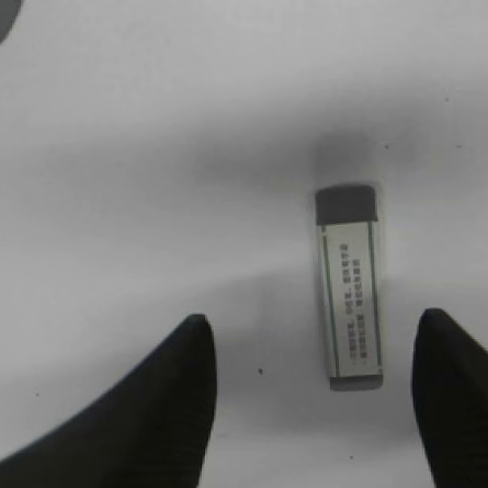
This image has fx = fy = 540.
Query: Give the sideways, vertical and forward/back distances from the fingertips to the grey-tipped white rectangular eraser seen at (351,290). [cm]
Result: Right by 0.9 centimeters, up by 0.2 centimeters, forward by 2.7 centimeters.
